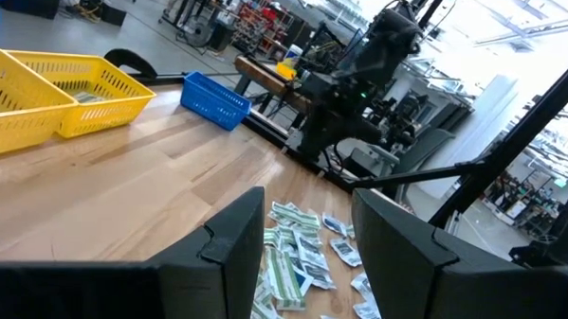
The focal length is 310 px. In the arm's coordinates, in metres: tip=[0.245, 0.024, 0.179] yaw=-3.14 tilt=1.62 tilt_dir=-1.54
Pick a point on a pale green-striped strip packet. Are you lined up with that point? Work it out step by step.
Pale green-striped strip packet: at (280, 268)
Going straight down, the gripper lands: below the picture
Error right in the picture ~ 0.091 m
Error up in the picture ~ 0.213 m
Picture right, in the arm's axes = (cos(yaw), sin(yaw)) = (cos(-3.14), sin(-3.14)) = (-1.000, -0.002)
Picture up, in the arm's axes = (-sin(yaw), cos(yaw)) = (0.002, -1.000)
Move = error right * picture right + error up * picture up = 0.091 * (-1.000, -0.002) + 0.213 * (0.002, -1.000) = (-0.091, -0.213) m
New position = tip + move = (0.245, 0.024) + (-0.091, -0.213) = (0.154, -0.189) m
Distance to move = sqrt((-0.091)**2 + (-0.213)**2) = 0.232 m
Lined up (within 0.02 m)? 0.232 >= 0.02, so no
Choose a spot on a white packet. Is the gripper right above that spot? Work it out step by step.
White packet: at (347, 252)
Going straight down, the gripper lands: below the picture
Error right in the picture ~ 0.215 m
Error up in the picture ~ 0.331 m
Picture right, in the arm's axes = (cos(yaw), sin(yaw)) = (cos(-3.14), sin(-3.14)) = (-1.000, -0.002)
Picture up, in the arm's axes = (-sin(yaw), cos(yaw)) = (0.002, -1.000)
Move = error right * picture right + error up * picture up = 0.215 * (-1.000, -0.002) + 0.331 * (0.002, -1.000) = (-0.214, -0.331) m
New position = tip + move = (0.245, 0.024) + (-0.214, -0.331) = (0.031, -0.307) m
Distance to move = sqrt((-0.214)**2 + (-0.331)**2) = 0.394 m
Lined up (within 0.02 m)? 0.394 >= 0.02, so no
